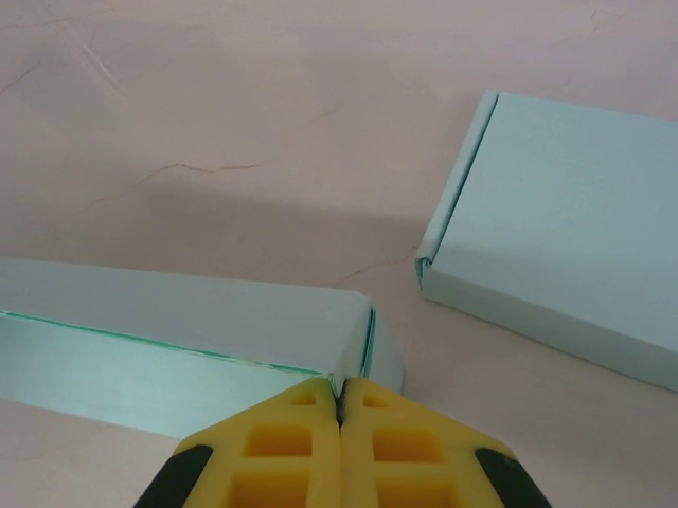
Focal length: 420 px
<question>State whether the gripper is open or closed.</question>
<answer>The gripper is closed, with its yellow fingertips together.</answer>
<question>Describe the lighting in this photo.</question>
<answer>The lighting is soft and fairly even, with faint shadows on the pale surface.</answer>
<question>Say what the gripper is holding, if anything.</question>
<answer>The gripper doesn't appear to be holding anything, though its tips overlap the end of a pale blue box in view.</answer>
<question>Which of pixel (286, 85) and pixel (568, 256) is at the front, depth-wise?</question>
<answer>pixel (568, 256)</answer>
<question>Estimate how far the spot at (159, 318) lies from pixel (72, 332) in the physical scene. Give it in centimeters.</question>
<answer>2.4</answer>
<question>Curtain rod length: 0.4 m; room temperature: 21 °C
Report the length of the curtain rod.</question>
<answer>The curtain rod is 0.4 m long.</answer>
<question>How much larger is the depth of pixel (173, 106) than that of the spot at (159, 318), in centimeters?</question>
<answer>20.7</answer>
